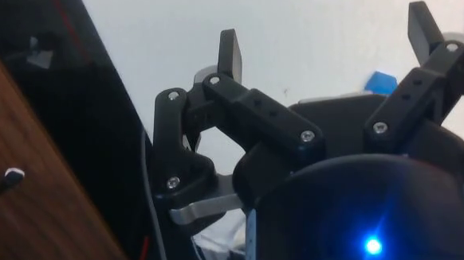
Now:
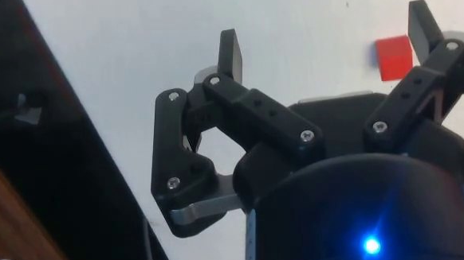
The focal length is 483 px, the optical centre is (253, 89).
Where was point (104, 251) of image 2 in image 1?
[110, 195]
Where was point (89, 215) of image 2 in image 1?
[96, 159]
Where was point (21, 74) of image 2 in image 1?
[34, 16]
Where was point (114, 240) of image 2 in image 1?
[119, 185]
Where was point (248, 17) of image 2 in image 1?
out of view
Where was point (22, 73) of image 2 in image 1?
[35, 16]
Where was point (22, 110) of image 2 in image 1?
[34, 51]
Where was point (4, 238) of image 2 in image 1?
[13, 146]
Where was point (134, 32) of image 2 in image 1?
out of view
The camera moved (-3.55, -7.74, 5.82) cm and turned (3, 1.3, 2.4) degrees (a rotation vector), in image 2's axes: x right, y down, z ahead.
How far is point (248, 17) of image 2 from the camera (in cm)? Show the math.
Match in image 1: out of view, so can't triangulate
Estimated depth ≈ 45.2 cm
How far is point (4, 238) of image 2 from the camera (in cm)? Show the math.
Match in image 1: (13, 146)
Lens distortion: small
Corrected for the turn = (13, 146) rotated by (-3, -1.3, -2.4) degrees = (0, 183)
Shift in y = 183 − 238 = -55 px
Pixels from centre = 183 − 89 = 94 px
Depth = (focal length × move down − pixels from centre × move ahead) / shift = (483 × (-7.74) − 94 × 5.82) / (-55) = (-3738.42 − 547.08) / (-55) = -4285.5 / (-55) = 77.9 cm
